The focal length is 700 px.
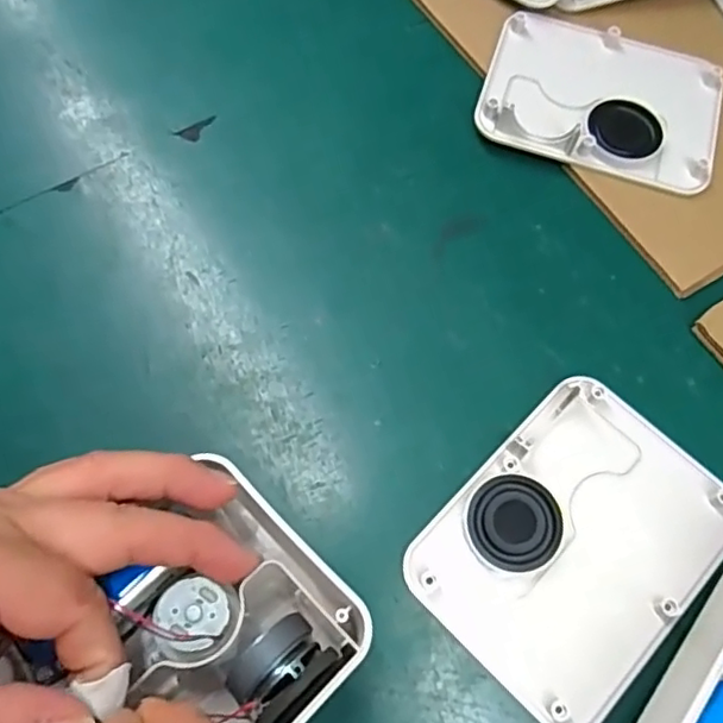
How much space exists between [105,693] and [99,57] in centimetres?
34.1

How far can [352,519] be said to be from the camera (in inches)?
11.96

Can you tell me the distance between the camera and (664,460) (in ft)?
1.011

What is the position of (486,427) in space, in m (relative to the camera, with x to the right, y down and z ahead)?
(0.057, 0.030, 0.317)

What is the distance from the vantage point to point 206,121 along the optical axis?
38.2 centimetres

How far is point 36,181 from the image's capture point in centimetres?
36.9

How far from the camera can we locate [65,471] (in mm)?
247

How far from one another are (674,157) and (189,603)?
31.6 cm

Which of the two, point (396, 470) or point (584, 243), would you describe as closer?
point (396, 470)

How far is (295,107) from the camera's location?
0.389 meters

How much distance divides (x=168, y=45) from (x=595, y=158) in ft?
0.811

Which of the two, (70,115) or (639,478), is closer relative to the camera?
(639,478)

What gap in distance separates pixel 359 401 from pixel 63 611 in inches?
6.05

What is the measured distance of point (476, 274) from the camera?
34.9 cm

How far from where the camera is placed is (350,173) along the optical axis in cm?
37.3

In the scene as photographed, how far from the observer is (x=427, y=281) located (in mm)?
351

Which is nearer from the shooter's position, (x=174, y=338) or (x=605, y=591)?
(x=605, y=591)

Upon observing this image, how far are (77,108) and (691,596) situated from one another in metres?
0.390

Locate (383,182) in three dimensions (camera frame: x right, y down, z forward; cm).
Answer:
(1.2, -9.5, 37.0)

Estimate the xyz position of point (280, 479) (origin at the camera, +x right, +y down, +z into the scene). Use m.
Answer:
(-0.036, 0.052, 0.312)

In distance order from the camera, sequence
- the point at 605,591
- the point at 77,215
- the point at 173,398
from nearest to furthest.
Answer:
the point at 605,591, the point at 173,398, the point at 77,215

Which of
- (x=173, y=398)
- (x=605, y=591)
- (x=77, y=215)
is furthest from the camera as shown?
(x=77, y=215)

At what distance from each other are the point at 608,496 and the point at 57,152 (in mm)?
328
